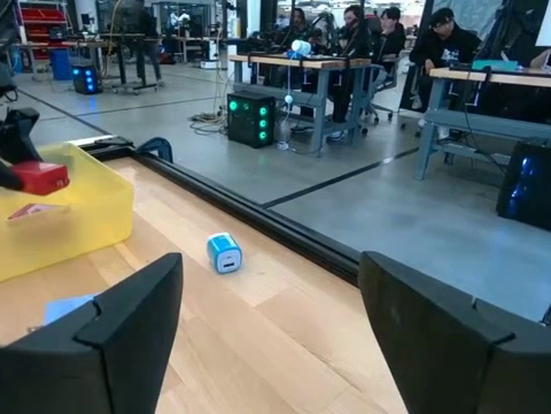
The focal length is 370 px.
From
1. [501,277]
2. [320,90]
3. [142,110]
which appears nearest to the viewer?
[501,277]

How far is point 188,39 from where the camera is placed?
5157 millimetres

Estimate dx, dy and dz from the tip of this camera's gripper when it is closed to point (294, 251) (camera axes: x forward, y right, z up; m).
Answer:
(0.328, 0.021, -0.033)

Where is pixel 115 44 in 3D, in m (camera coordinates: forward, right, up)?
(4.723, -2.118, 2.149)

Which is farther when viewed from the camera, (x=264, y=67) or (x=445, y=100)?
(x=264, y=67)

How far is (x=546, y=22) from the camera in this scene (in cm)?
228.6

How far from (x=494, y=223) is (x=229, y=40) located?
272.4 cm

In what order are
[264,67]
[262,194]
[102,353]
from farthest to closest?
1. [264,67]
2. [262,194]
3. [102,353]

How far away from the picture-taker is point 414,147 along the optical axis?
12.114 ft

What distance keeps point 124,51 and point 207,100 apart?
143.3 cm

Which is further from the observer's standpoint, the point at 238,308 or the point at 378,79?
the point at 378,79

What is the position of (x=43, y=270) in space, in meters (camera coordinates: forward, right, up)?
(0.375, -0.248, -0.068)

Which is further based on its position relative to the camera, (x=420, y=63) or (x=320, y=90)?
(x=320, y=90)

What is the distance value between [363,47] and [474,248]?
2.209m

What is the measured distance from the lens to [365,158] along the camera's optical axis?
336.4 centimetres

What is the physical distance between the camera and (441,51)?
2.721 metres

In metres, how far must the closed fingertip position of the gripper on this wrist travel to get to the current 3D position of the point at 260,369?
0.203

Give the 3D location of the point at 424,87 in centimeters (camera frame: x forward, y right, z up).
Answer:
(315.9, 120.6, 97.3)

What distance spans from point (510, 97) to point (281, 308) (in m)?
2.820

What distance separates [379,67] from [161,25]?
3212 millimetres

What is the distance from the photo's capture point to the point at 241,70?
3.841m

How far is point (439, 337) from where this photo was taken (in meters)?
0.074

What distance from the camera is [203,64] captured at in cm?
559.3

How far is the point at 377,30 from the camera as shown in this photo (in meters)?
3.710

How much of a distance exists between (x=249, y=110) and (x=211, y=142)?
1.634 feet

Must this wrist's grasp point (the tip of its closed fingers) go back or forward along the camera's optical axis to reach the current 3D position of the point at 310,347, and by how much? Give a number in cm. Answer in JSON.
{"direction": "forward", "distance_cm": 19.6}

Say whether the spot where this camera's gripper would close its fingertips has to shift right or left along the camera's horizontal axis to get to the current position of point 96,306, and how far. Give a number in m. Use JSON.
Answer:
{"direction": "left", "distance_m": 0.034}
